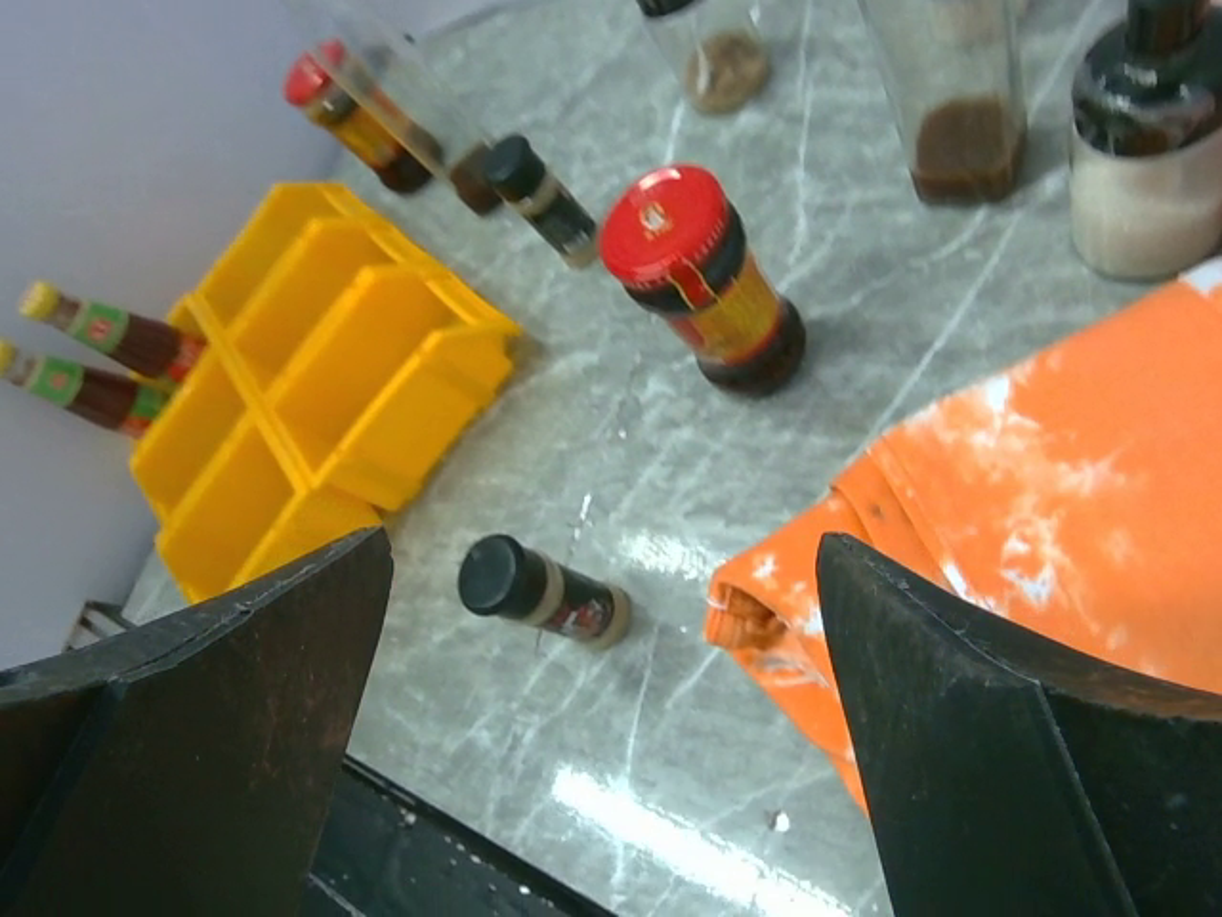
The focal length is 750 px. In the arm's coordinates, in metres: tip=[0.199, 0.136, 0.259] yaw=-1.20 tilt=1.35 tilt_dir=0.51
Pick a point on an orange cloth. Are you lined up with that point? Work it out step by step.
Orange cloth: at (1054, 491)
Spot straight below the gripper: (903, 694)
Error right in the picture ≈ 0.081 m
Error up in the picture ≈ 0.073 m
Picture right, in the arm's axes = (cos(yaw), sin(yaw)) = (cos(-1.20), sin(-1.20)) = (0.362, -0.932)
Picture up, in the arm's axes = (-sin(yaw), cos(yaw)) = (0.932, 0.362)
Move = error right × picture right + error up × picture up = 0.081 × (0.362, -0.932) + 0.073 × (0.932, 0.362) = (0.097, -0.049) m
New position = tip + move = (0.199, 0.136) + (0.097, -0.049) = (0.296, 0.087) m
Length of the move = √(0.097² + (-0.049)²) = 0.109 m
Lined up (within 0.02 m)? 0.109 ≥ 0.02, so no
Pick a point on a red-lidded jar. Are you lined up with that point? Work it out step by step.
Red-lidded jar: at (673, 243)
Spot straight below the gripper: (903, 694)
Error right in the picture ≈ -0.045 m
Error up in the picture ≈ 0.186 m
Picture right, in the arm's axes = (cos(yaw), sin(yaw)) = (cos(-1.20), sin(-1.20)) = (0.362, -0.932)
Picture up, in the arm's axes = (-sin(yaw), cos(yaw)) = (0.932, 0.362)
Move = error right × picture right + error up × picture up = -0.045 × (0.362, -0.932) + 0.186 × (0.932, 0.362) = (0.157, 0.109) m
New position = tip + move = (0.199, 0.136) + (0.157, 0.109) = (0.356, 0.245) m
Length of the move = √(0.157² + 0.109²) = 0.191 m
Lined up (within 0.02 m)? 0.191 ≥ 0.02, so no
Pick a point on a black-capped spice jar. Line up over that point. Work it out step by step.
Black-capped spice jar: at (510, 581)
Spot straight below the gripper: (903, 694)
Error right in the picture ≈ -0.150 m
Error up in the picture ≈ 0.049 m
Picture right, in the arm's axes = (cos(yaw), sin(yaw)) = (cos(-1.20), sin(-1.20)) = (0.362, -0.932)
Picture up, in the arm's axes = (-sin(yaw), cos(yaw)) = (0.932, 0.362)
Move = error right × picture right + error up × picture up = -0.150 × (0.362, -0.932) + 0.049 × (0.932, 0.362) = (-0.009, 0.158) m
New position = tip + move = (0.199, 0.136) + (-0.009, 0.158) = (0.190, 0.294) m
Length of the move = √((-0.009)² + 0.158²) = 0.158 m
Already lined up (within 0.02 m)? 0.158 ≥ 0.02, so no
